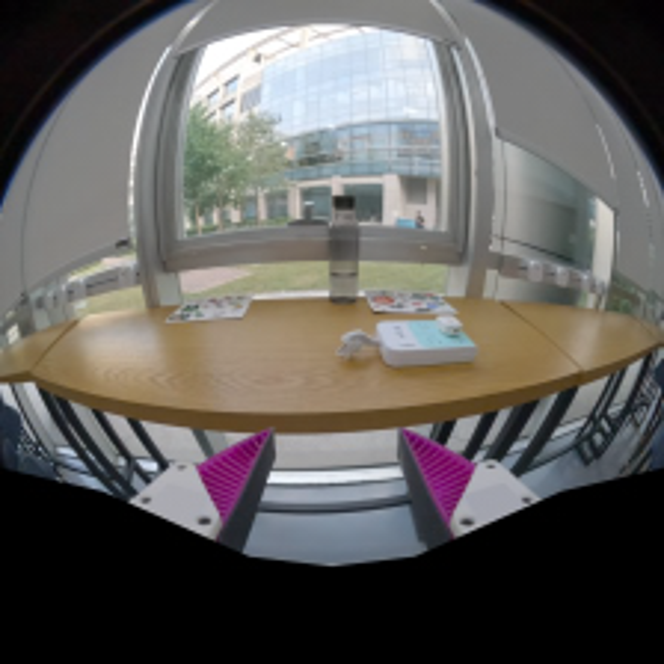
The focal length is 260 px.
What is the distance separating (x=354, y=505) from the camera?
81.9 cm

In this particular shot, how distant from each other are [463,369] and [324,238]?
1.572 ft

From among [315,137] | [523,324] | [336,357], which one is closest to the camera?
[336,357]

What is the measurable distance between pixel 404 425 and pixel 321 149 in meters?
0.70

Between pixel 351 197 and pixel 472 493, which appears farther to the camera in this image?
pixel 351 197

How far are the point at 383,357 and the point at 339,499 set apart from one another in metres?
1.04

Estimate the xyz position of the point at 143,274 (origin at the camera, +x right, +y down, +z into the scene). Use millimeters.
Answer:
(-555, -168, 598)

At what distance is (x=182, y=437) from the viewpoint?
117.2 centimetres

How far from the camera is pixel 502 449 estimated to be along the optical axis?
0.54 meters

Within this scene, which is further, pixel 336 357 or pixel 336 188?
pixel 336 188

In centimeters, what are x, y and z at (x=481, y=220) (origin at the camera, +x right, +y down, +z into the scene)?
(41.6, -30.8, 58.8)

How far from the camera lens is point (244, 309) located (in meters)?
0.59

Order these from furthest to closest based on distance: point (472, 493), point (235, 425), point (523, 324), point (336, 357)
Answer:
point (523, 324) > point (336, 357) > point (235, 425) > point (472, 493)

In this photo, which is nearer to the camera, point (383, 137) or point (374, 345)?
point (374, 345)

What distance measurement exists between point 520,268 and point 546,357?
1.543ft

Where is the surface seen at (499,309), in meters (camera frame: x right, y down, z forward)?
(0.454, -0.058, 0.599)

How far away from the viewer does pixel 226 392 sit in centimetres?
32.3

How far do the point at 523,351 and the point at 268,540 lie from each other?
1138 millimetres

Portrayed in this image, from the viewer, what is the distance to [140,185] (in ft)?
1.57

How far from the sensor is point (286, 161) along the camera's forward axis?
1.980ft

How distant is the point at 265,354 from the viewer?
0.41 metres

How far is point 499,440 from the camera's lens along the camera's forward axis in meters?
0.54

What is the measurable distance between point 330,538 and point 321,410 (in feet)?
3.09
